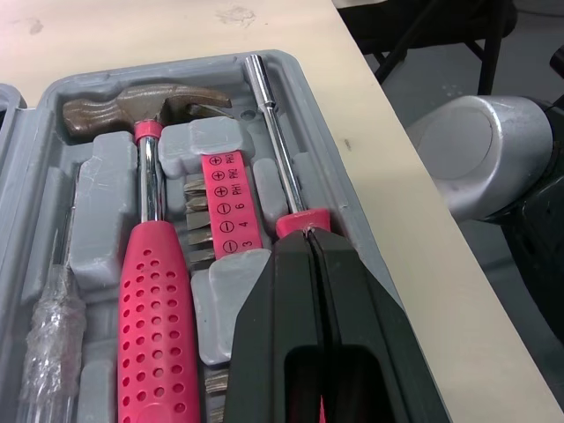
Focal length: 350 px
From where this photo was taken, how far away is point x=312, y=20?
A: 31 inches
B: 17 inches
C: 9 inches
D: 5 inches
C
From where this photo was taken, how far away is point x=483, y=130?
A: 9 inches
B: 2 inches
C: 4 inches
A
Estimate depth: point x=202, y=62.
A: 7 inches
B: 5 inches
A
Give me the range from the camera to point x=136, y=152.
A: 6 inches
B: 4 inches
C: 3 inches
D: 2 inches
A
How far away does point x=535, y=286 sit from the point where this was shot?
A: 9 inches
B: 19 inches
A
Can you tell how far point x=92, y=409 is from the camera?
A: 11 inches
B: 4 inches
C: 8 inches
D: 5 inches
B
